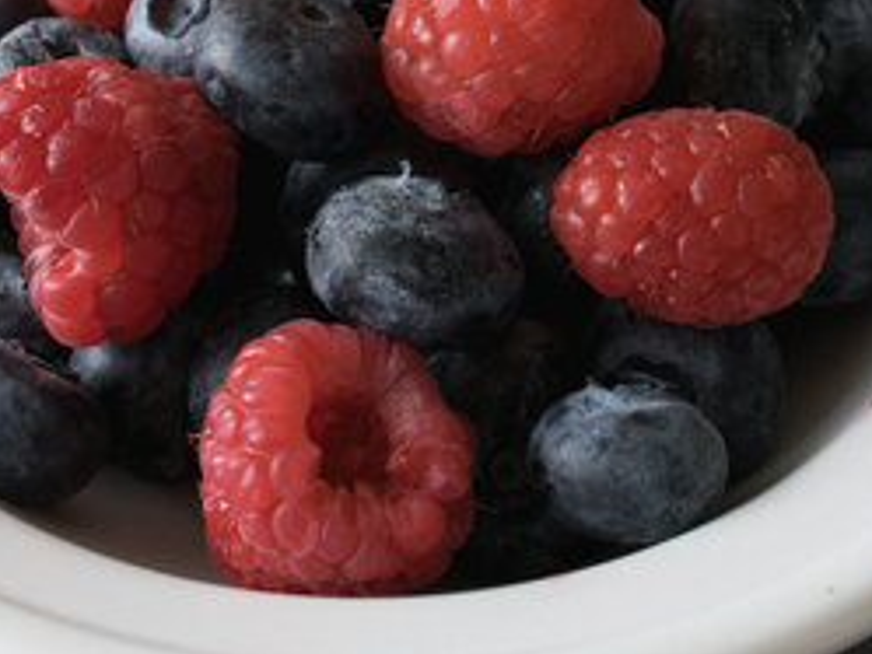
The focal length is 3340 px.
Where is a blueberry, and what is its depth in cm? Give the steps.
Pixel: (414, 264)
Opposite edges: (309, 229), (523, 292)
Size in the image = √((523 - 309)² + (292 - 229)²) = 223 px
True size ≈ 1.7 cm
Distance from the camera = focal length · true size / size in the image = 3340 · 1.7 / 223 = 25.5 cm
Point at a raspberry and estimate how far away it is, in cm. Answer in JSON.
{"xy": [99, 187], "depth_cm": 25.2}
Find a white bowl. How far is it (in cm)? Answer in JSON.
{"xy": [127, 557], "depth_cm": 26.1}
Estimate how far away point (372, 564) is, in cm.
24.5
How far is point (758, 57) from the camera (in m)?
0.263
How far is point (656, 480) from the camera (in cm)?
24.5
